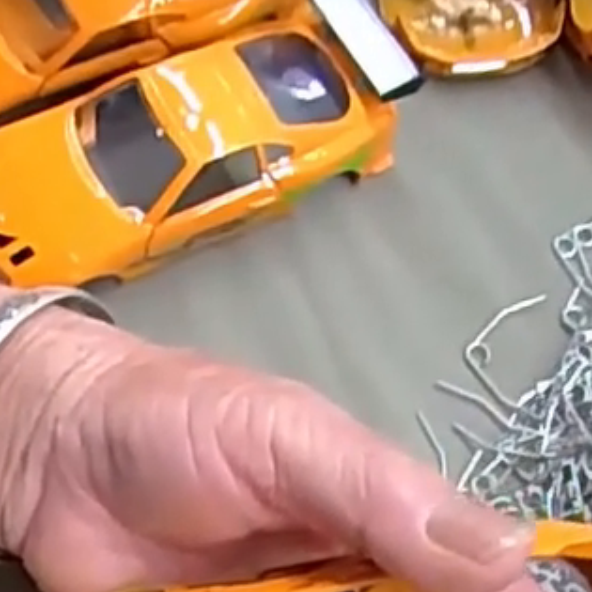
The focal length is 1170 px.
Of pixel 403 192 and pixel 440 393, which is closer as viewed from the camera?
pixel 440 393

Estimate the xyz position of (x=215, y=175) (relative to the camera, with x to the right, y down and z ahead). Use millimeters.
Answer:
(-22, -33, 317)

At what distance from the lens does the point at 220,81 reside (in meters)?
0.342

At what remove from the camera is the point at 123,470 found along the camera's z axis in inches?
9.23

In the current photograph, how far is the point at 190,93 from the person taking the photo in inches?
13.51

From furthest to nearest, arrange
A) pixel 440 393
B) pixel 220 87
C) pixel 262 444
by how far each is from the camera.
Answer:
1. pixel 220 87
2. pixel 440 393
3. pixel 262 444

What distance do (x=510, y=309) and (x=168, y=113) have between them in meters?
0.111

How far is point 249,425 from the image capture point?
0.220 metres

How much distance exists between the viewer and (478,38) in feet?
1.197

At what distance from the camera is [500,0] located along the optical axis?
1.214 ft

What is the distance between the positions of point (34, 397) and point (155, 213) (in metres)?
0.076

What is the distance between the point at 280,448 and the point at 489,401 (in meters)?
0.110

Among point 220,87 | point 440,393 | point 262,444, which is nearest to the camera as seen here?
point 262,444

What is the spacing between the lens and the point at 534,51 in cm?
35.9

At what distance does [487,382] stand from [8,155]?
0.468 feet

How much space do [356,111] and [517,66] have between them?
6.6 cm

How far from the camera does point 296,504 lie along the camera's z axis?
216 mm

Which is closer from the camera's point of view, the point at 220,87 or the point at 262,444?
the point at 262,444

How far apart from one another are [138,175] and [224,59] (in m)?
0.044

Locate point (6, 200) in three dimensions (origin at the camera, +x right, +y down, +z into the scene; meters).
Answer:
(-0.077, -0.026, 0.312)

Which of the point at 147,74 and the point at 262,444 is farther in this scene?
the point at 147,74

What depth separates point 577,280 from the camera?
32.8cm

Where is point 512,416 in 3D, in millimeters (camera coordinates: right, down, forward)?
(57, 31, 307)
